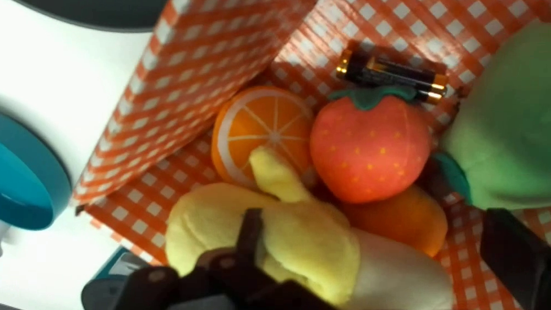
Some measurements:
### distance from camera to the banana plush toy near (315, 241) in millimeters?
~146 mm.

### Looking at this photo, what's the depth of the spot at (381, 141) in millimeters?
~161 mm.

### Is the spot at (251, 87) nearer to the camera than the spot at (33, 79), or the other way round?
The spot at (251, 87).

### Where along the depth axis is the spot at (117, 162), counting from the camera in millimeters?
~159 mm.

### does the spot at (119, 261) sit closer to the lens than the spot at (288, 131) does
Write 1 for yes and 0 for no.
0

